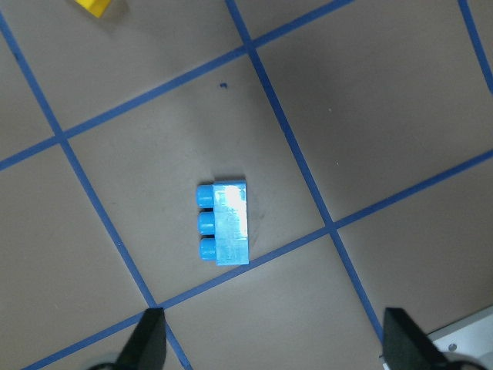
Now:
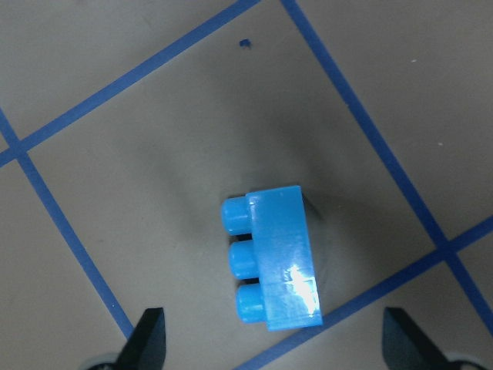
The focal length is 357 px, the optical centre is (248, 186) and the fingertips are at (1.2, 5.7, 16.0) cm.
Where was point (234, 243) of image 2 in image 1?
[202, 212]
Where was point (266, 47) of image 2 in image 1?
[237, 89]
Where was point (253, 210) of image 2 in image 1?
[216, 194]
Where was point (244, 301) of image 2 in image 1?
[204, 248]
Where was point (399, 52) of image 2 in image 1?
[321, 103]
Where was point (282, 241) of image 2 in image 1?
[231, 214]
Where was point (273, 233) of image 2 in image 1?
[226, 209]
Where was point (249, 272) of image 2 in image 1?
[209, 231]
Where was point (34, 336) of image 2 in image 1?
[64, 260]
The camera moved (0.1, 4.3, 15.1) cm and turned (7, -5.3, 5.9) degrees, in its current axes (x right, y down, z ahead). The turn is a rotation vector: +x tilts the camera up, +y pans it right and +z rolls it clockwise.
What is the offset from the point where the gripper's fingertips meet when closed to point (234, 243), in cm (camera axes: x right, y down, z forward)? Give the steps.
Match in image 1: (202, 212)
Lens distortion: small, but there's too little parallax to triangulate reliably
Depth by eye ≈ 25.1 cm
Right of the camera = (x - centre x) × depth / focal length = (234 - 248) × 25.1 / 357 = -1.0 cm
Down from the camera = (y - centre y) × depth / focal length = (243 - 186) × 25.1 / 357 = 4.0 cm
From the fingertips = (right, down, depth) - fingertips = (-1.0, 4.0, 25.1) - (1.2, 5.7, 16.0) = (-2.2, -1.7, 9.1) cm
Between the fingers? no
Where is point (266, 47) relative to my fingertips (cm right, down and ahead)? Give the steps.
Match in image 1: (237, 89)
Lens distortion: small
With the camera's turn undone = (237, 89) rotated by (-7, 5.3, -5.9) degrees = (262, 134)
Disparity in y = 134 - 47 = 87 px
Pixels from centre = 134 - 186 = -52 px
Depth = (focal length × move down - pixels from centre × move ahead) / disparity = (357 × 4.3 - (-52) × 15.1) / 87 = (1535.1 - (-785.2)) / 87 = 2320.3 / 87 = 26.7 cm
Right of the camera = (x - centre x) × depth / focal length = (266 - 248) × 26.7 / 357 = 1.3 cm
Down from the camera = (y - centre y) × depth / focal length = (47 - 186) × 26.7 / 357 = -10.4 cm
From the fingertips = (right, down, depth) - fingertips = (1.3, -10.4, 26.7) - (1.2, 5.7, 16.0) = (0.1, -16.1, 10.7) cm
Between the fingers? no
